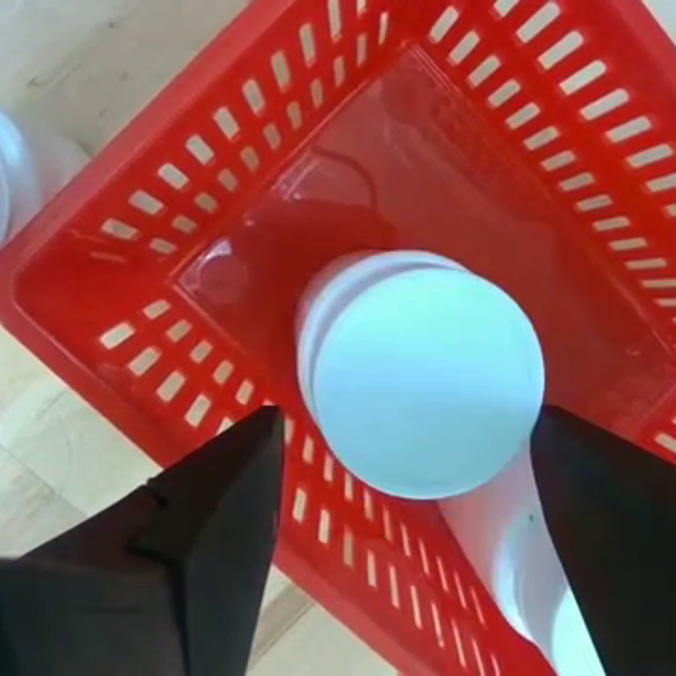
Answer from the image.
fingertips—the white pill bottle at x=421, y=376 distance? about 17 mm
